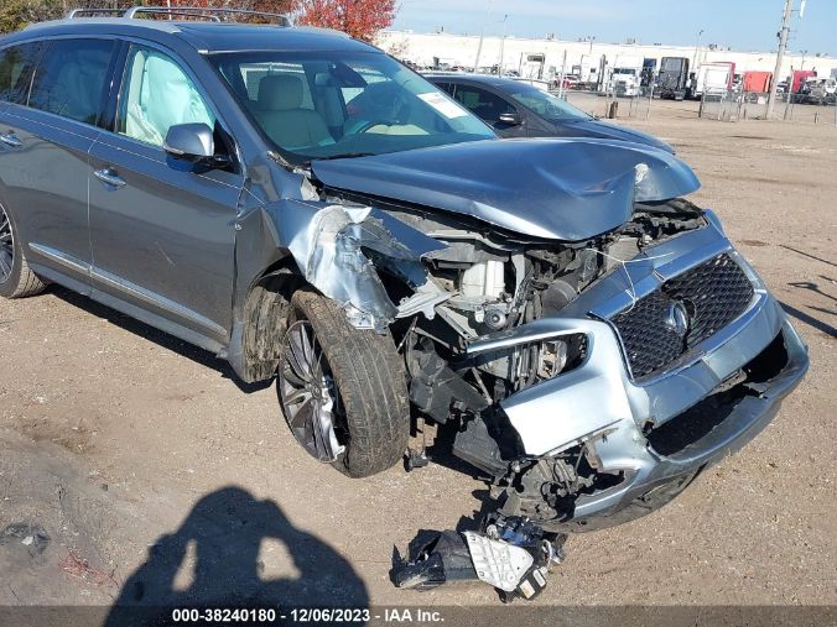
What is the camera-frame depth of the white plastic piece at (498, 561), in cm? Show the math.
Opposite edges: (462, 534), (533, 559)
Actual size across the line of sight ~ 27.4 cm
Size in pixels = sqrt((533 - 462)**2 + (559 - 534)**2) = 75 px
Focal length ~ 870 px
Depth = focal length * actual size / size in pixels = 870 * 27.4 / 75 = 317.8 cm
